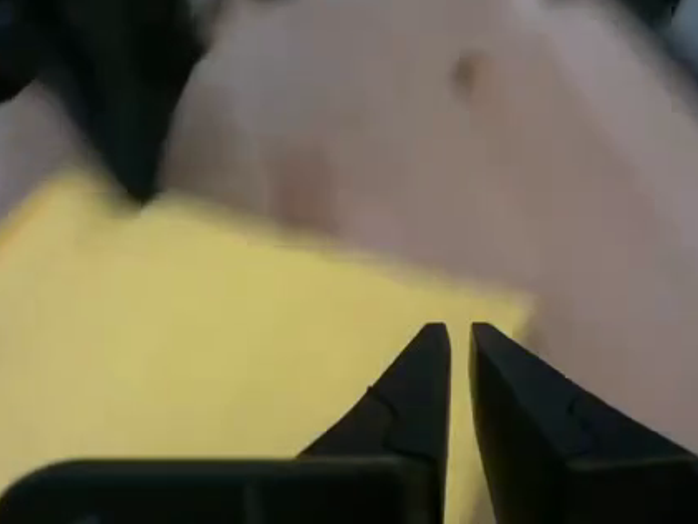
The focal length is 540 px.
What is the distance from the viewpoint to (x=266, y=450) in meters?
0.166

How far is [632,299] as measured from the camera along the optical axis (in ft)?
0.573

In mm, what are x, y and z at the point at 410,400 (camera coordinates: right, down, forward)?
(8, 18, 71)

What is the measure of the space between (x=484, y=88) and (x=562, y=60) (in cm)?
4.4

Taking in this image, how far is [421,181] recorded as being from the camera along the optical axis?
8.84 inches

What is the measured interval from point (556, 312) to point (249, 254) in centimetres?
11.8

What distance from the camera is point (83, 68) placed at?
8.28 inches

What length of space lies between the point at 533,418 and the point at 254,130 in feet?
0.742

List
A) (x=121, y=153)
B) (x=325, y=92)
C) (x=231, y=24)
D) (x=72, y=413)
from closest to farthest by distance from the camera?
(x=72, y=413), (x=121, y=153), (x=325, y=92), (x=231, y=24)

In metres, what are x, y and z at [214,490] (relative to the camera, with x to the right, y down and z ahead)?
(-0.009, 0.015, 0.036)

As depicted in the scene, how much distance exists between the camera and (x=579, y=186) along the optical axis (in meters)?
0.207

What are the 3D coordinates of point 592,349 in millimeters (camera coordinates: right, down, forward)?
(80, 28, 168)

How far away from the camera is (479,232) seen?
204mm

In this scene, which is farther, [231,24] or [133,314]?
[231,24]

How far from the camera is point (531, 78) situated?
250 mm

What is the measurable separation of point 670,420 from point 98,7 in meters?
0.239

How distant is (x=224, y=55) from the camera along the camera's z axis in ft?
1.009

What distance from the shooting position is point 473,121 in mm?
240

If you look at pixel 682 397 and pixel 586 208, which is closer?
pixel 682 397

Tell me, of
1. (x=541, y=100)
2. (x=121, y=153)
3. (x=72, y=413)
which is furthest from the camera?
(x=541, y=100)

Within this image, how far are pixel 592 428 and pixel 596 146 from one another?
0.187m

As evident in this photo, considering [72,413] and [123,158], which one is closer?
[72,413]

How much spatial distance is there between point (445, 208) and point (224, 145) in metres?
0.114
